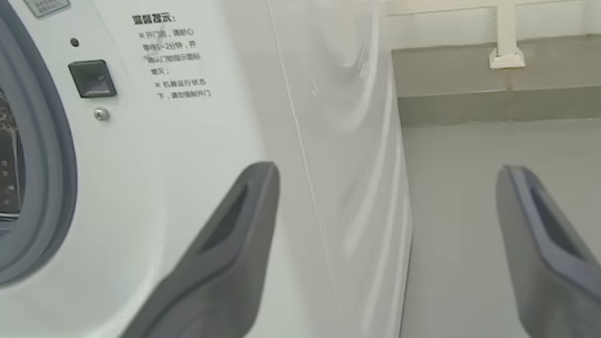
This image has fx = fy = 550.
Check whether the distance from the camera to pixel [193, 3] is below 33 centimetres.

yes

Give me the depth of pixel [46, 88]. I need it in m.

The depth is 0.328 metres.

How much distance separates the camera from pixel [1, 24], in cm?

Somewhere near 30.8 centimetres.

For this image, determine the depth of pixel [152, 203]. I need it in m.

0.346 metres.

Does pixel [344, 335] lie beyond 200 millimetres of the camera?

yes

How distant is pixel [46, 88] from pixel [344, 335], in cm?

About 26.9 centimetres.

